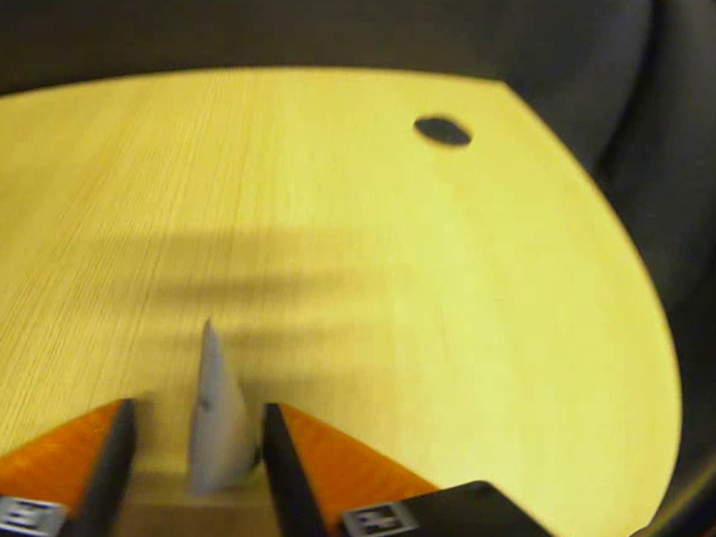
Find the distance between the spot at (53, 139) and the camera.
(a) 282 mm (b) 501 mm
(a)
Estimate how far from the lens the spot at (182, 144) is.
(a) 581 mm (b) 1124 mm (c) 2173 mm (d) 300 mm
(d)
Need depth of the spot at (214, 75) from the camera.
(a) 216 mm (b) 388 mm
(b)
The spot at (99, 117): less than 700 mm from camera?
(a) Yes (b) No
(a)
